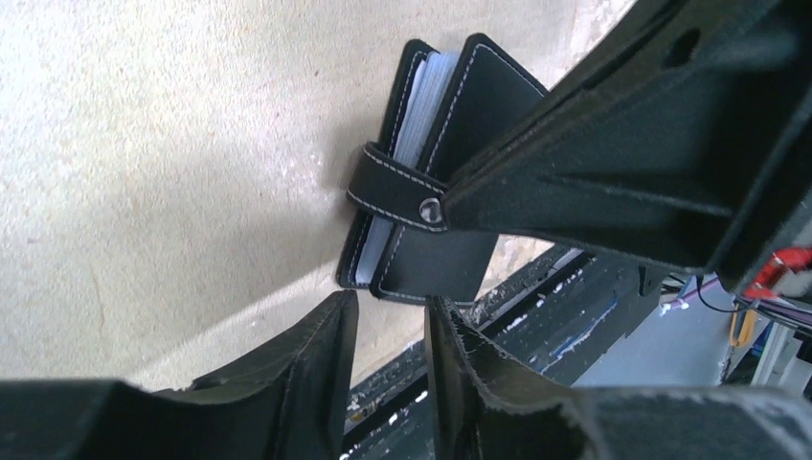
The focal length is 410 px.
**Question:** Report fingertip-to-card holder at pixel (432, 264) range.
**Answer:** Approximately 3.4 centimeters

